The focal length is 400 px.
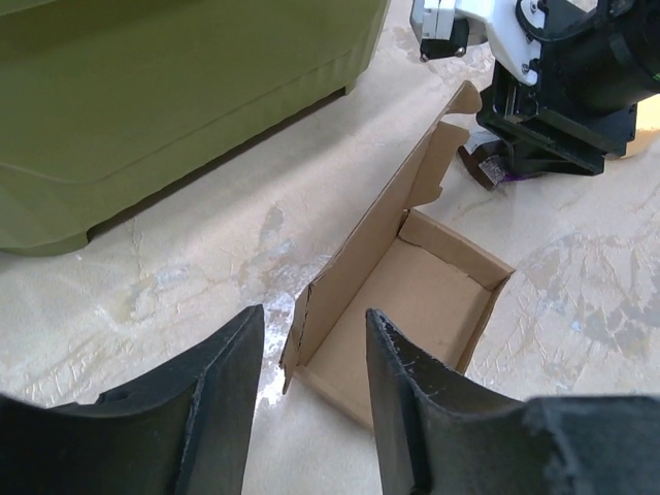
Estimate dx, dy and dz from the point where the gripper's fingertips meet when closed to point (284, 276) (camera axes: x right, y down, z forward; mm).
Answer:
(-27, -7, 118)

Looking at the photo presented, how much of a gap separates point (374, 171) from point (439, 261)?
8.9 cm

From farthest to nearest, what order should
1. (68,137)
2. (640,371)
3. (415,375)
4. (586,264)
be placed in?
(586,264)
(640,371)
(68,137)
(415,375)

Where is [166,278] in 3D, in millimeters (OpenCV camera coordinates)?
(-108, 18, 254)

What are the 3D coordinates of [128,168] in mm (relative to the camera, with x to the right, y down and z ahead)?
(-117, -46, 223)

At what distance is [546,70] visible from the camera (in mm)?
222

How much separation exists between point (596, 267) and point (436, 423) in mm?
318

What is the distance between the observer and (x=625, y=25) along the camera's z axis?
191 millimetres

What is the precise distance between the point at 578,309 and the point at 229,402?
27.5 cm

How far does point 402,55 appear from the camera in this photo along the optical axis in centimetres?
39.8

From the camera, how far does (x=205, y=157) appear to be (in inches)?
10.52

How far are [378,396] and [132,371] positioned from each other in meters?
0.177

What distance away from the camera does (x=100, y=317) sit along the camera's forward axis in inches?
9.35

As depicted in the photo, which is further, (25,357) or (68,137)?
(25,357)

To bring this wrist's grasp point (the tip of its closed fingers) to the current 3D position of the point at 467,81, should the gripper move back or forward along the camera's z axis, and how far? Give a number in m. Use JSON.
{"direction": "forward", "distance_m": 0.038}

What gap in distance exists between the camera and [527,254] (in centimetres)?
30.3

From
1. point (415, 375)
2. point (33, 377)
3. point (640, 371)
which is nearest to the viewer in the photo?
point (415, 375)

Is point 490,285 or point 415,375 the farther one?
point 490,285

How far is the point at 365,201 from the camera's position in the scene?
30.5 cm

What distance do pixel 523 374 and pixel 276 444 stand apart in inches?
6.29

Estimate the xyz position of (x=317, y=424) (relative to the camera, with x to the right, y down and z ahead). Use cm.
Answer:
(-1.1, 9.8, 22.6)

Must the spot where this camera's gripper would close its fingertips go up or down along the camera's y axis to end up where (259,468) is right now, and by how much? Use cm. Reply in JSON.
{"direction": "down", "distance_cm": 9.1}

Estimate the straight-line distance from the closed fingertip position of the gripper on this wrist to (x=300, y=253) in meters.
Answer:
0.132

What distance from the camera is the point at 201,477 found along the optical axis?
76 millimetres

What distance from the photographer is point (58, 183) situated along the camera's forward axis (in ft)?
0.643

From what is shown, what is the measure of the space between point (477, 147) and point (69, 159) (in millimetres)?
277
